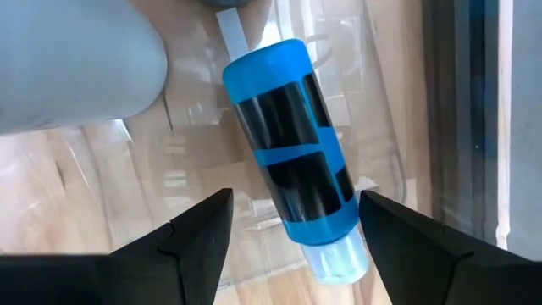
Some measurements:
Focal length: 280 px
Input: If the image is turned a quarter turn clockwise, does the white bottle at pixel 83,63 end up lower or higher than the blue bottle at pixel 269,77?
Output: higher
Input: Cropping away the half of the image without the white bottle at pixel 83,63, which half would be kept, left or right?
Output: left
